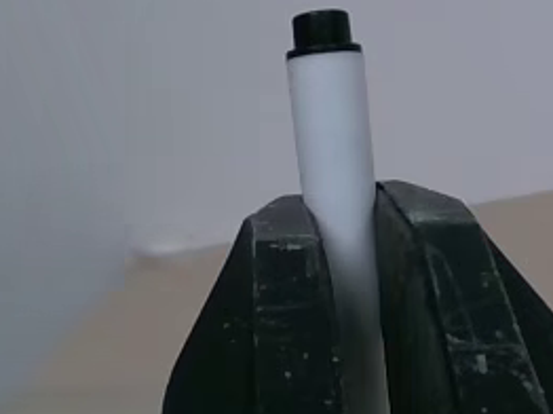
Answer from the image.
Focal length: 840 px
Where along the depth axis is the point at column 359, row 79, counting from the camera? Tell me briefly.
About 9.4 centimeters from the camera.

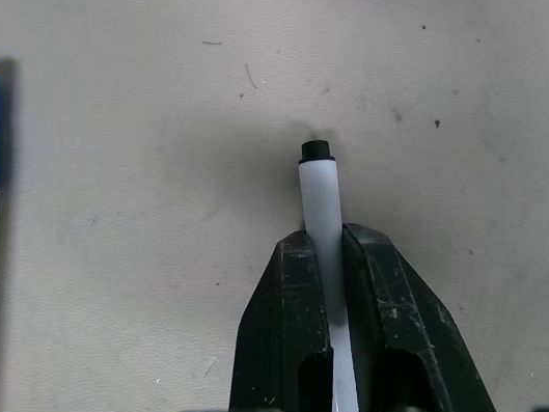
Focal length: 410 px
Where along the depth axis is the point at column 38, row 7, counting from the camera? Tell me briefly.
About 11.7 centimeters from the camera.

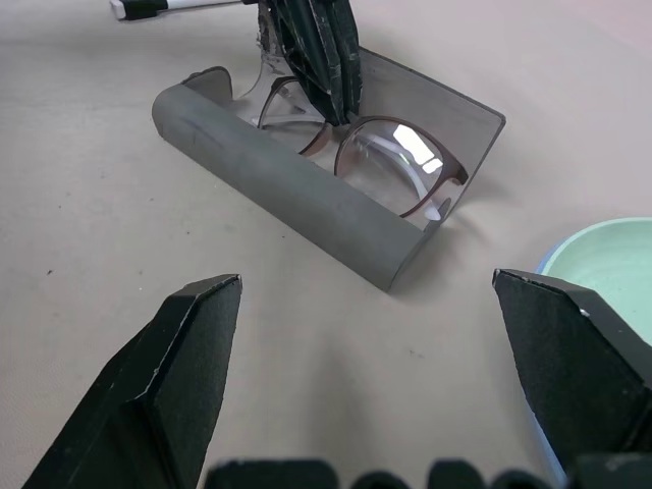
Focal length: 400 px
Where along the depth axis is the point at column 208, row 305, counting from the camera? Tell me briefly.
About 7.4 centimeters from the camera.

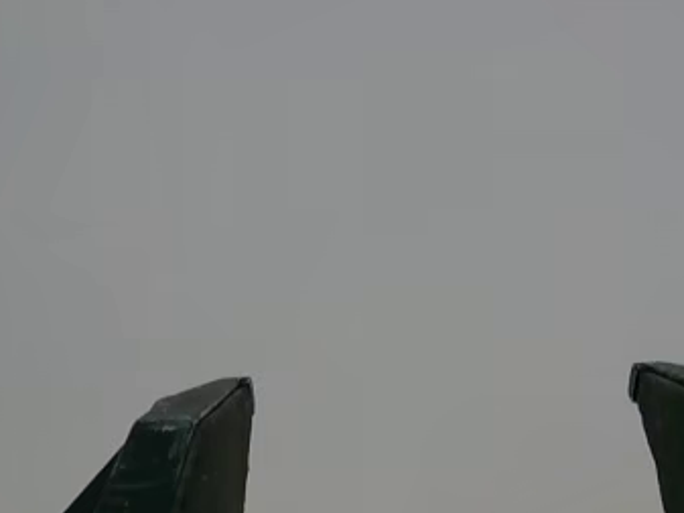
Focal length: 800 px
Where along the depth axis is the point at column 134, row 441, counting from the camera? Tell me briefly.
About 7.4 centimeters from the camera.

